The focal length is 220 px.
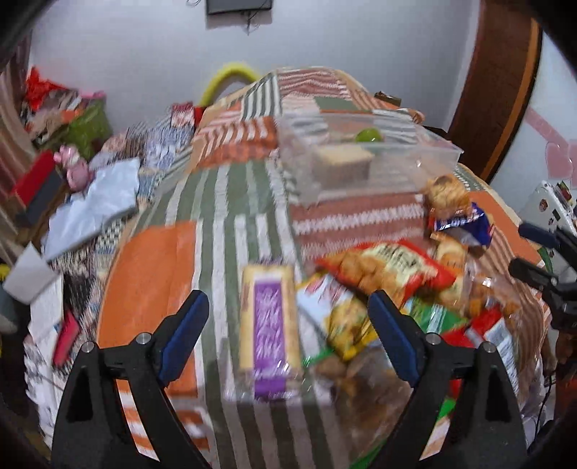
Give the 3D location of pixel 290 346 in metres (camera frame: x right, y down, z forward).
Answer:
(0.001, 0.076, 0.136)

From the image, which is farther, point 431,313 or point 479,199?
point 479,199

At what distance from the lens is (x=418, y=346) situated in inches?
2.44

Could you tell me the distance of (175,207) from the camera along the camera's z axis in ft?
0.810

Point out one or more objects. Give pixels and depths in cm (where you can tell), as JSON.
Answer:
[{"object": "green jelly cup", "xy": [368, 137]}, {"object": "patchwork quilt", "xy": [224, 217], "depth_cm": 24.2}, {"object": "wooden door", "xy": [497, 82]}, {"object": "clear plastic container", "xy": [415, 169]}, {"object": "wrapped cake slice", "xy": [342, 162], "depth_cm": 22.3}, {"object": "red packet", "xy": [390, 266], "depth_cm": 15.4}]

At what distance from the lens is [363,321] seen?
0.472ft

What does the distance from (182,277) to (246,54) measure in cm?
150.5

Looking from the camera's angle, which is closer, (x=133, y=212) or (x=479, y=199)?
(x=479, y=199)

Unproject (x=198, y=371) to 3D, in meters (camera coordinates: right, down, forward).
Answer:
(-0.071, 0.109, 0.138)

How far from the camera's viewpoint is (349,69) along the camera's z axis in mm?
1275

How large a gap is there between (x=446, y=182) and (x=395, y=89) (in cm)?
181.5

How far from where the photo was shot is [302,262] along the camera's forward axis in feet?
0.679

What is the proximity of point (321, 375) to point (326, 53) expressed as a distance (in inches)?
67.45

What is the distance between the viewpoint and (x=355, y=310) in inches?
5.98

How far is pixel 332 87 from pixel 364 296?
0.596 meters

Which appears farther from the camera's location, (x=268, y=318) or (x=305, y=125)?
(x=305, y=125)

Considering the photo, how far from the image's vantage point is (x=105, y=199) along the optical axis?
46.7 centimetres

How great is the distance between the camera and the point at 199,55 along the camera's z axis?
99.0 cm
